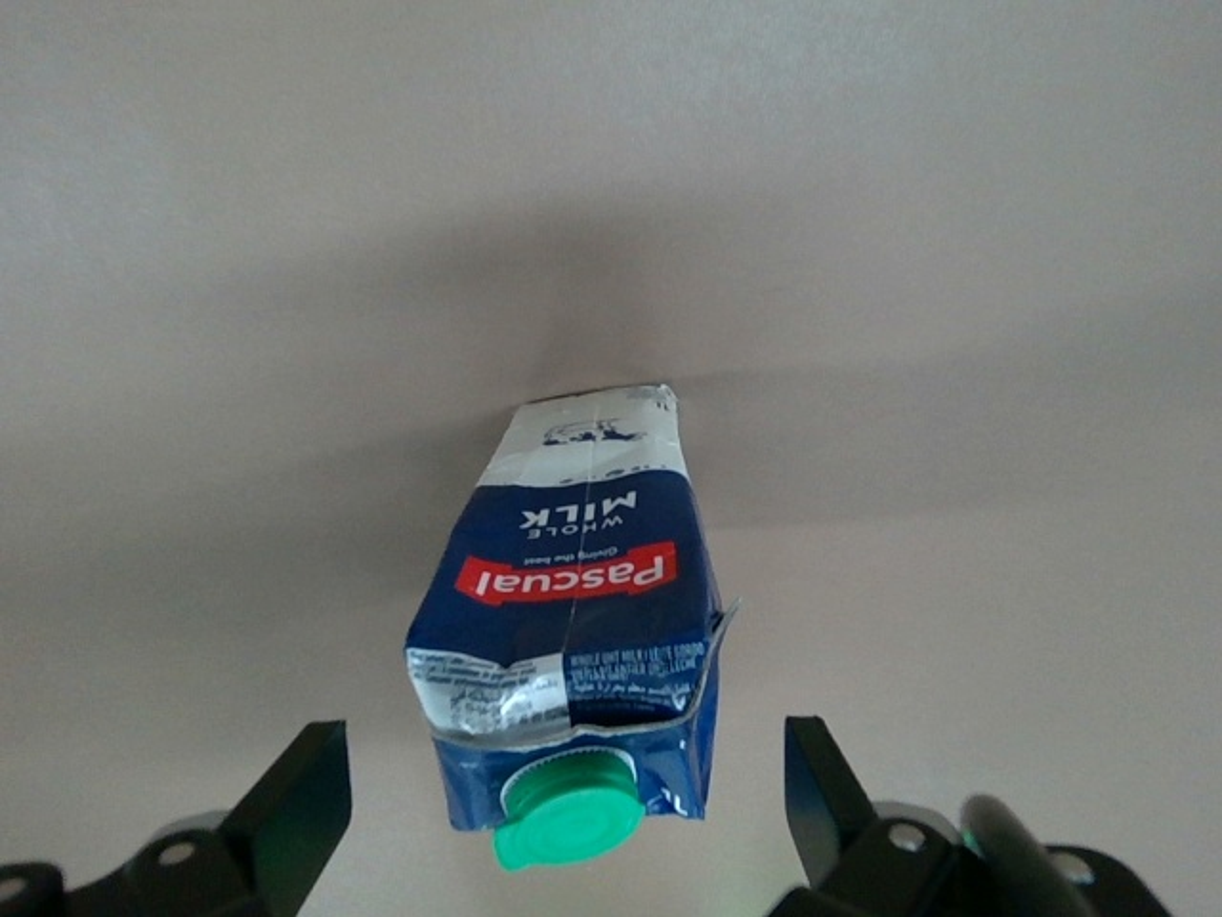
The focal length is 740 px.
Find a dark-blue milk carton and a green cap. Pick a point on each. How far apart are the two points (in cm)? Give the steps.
Dark-blue milk carton: at (566, 631), depth ≈ 16.4 cm
Green cap: at (575, 807), depth ≈ 16.0 cm
Gap across the image ≈ 3.8 cm
Depth gap = 16.4 - 16.0 = 0.4 cm
Total distance = √(gap across the image² + depth gap²) = √(3.8² + 0.4²) = 3.8 cm
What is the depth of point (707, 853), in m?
0.462
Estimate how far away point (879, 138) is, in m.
0.290
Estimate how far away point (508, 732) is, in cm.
15.7
